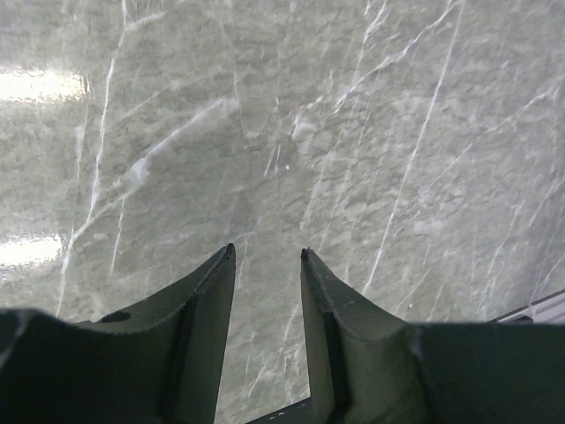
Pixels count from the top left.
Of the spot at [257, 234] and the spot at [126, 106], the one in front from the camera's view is the spot at [126, 106].
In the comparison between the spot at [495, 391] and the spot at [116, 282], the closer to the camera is the spot at [495, 391].
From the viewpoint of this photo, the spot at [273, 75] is 27.9 cm away.
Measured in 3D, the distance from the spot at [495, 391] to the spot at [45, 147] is 26.4 cm.
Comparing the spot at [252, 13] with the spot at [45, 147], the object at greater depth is the spot at [252, 13].
